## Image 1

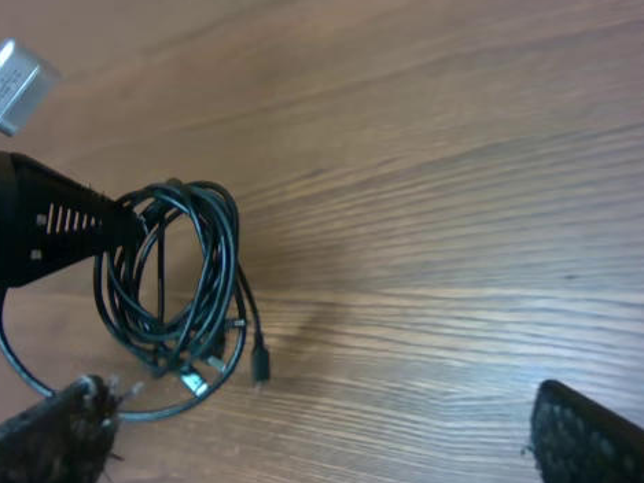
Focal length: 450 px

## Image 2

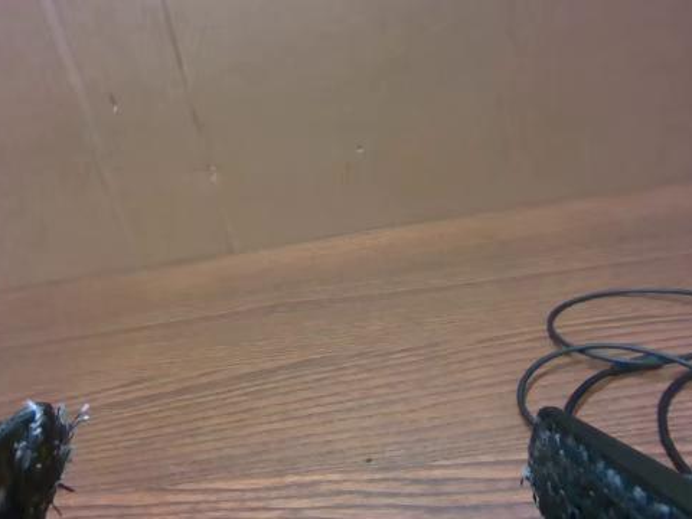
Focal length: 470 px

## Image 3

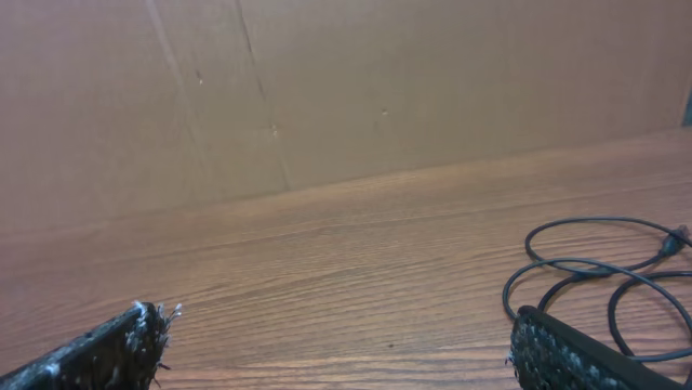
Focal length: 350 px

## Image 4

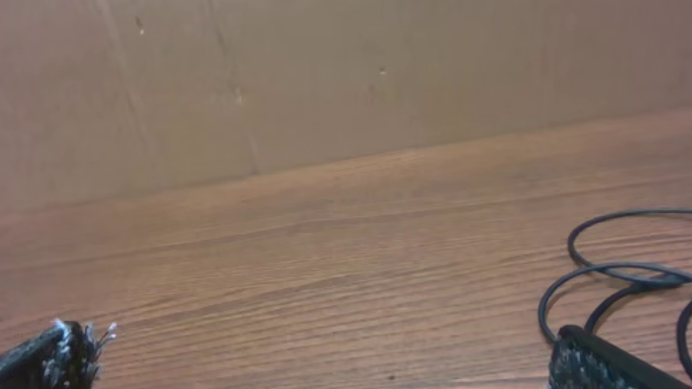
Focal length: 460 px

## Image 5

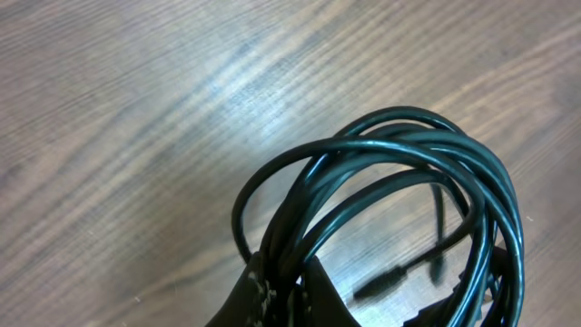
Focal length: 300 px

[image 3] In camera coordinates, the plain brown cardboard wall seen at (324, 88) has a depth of 57.6 cm.
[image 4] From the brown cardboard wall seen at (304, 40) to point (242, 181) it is 21.0 cm.
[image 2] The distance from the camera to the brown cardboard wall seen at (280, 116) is 57.0 cm.
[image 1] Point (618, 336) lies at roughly 26.7 cm from the camera.
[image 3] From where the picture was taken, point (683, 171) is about 45.1 cm away.
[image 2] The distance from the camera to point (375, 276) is 52.0 cm.
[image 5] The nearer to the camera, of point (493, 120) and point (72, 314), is point (72, 314).
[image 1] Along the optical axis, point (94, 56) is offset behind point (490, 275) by 38.6 cm.
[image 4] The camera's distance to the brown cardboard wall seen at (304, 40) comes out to 56.8 cm.
